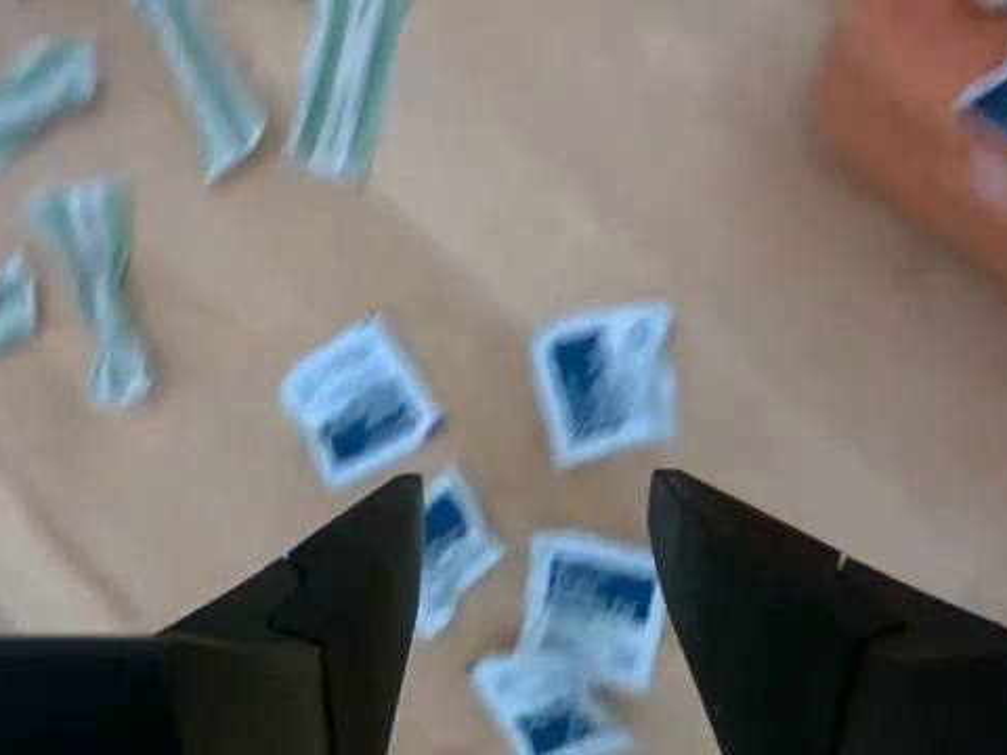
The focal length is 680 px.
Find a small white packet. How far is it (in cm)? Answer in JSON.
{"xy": [355, 399], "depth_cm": 24.6}
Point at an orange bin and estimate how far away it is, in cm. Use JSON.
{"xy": [915, 49], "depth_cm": 20.6}
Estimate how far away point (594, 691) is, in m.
0.23
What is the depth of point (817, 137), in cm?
21.5
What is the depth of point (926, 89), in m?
0.21
